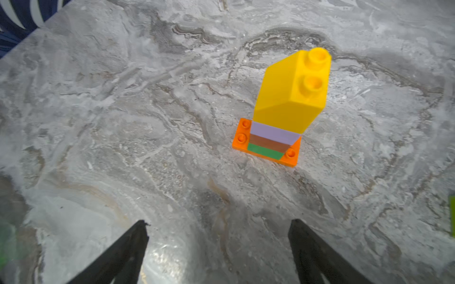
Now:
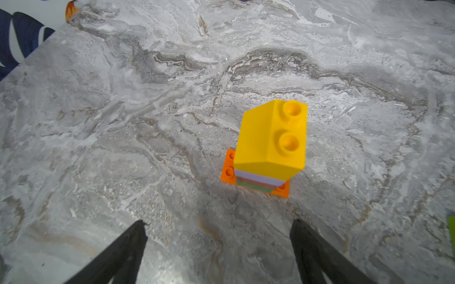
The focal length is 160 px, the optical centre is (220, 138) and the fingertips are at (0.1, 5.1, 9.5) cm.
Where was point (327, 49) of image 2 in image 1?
[346, 33]
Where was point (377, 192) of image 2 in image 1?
[383, 169]
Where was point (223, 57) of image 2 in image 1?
[241, 33]
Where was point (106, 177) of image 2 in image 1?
[121, 136]
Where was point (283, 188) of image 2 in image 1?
[292, 156]
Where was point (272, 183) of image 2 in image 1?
[285, 141]
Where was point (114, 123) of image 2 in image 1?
[131, 88]
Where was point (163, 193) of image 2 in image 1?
[175, 155]
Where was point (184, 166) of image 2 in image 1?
[197, 131]
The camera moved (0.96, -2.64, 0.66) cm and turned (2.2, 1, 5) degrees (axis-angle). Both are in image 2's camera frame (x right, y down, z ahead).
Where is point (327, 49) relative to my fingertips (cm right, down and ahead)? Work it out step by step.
Match in image 1: (346, 33)
Lens distortion: small
With the camera's turn undone = (346, 33) rotated by (-2.2, -1, -5) degrees = (330, 33)
Parallax in y = 33 − 49 = -16 px
Pixels from centre = 33 − 138 = -105 px
Depth = (focal length × move down − pixels from centre × move ahead) / parallax = (160 × (-2.64) − (-105) × 0.66) / (-16) = (-422.4 − (-69.3)) / (-16) = -353.1 / (-16) = 22.1 cm
Right of the camera ≈ 14.8 cm
Down from the camera ≈ -11.5 cm
Offset = (right, down, depth) − fingertips = (14.8, -11.5, 22.1) − (0.1, 5.1, 9.5) = (14.7, -16.6, 12.6) cm
Is that point where the fingertips would close? no
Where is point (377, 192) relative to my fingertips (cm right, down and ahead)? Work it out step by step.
Match in image 1: (383, 169)
Lens distortion: small
With the camera's turn undone = (383, 169) rotated by (-2.2, -1, -5) degrees = (381, 161)
Parallax in y = 161 − 192 = -31 px
Pixels from centre = 161 − 138 = 23 px
Depth = (focal length × move down − pixels from centre × move ahead) / parallax = (160 × (-2.64) − 23 × 0.66) / (-31) = (-422.4 − 15.18) / (-31) = -437.58 / (-31) = 14.1 cm
Right of the camera ≈ 13.9 cm
Down from the camera ≈ 4.5 cm
Offset = (right, down, depth) − fingertips = (13.9, 4.5, 14.1) − (0.1, 5.1, 9.5) = (13.8, -0.6, 4.6) cm
Is that point where the fingertips would close? no
